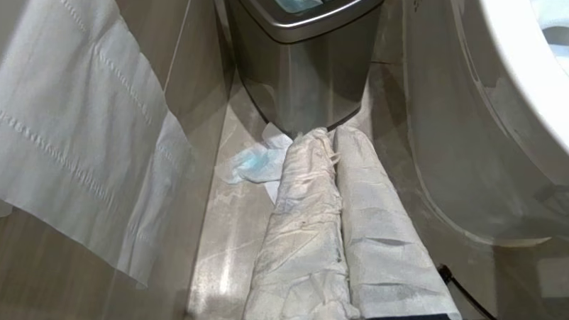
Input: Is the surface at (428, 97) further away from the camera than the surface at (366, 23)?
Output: yes
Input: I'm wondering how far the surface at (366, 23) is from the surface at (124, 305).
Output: Around 45.2 cm.
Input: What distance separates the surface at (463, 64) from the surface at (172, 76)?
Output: approx 33.8 cm
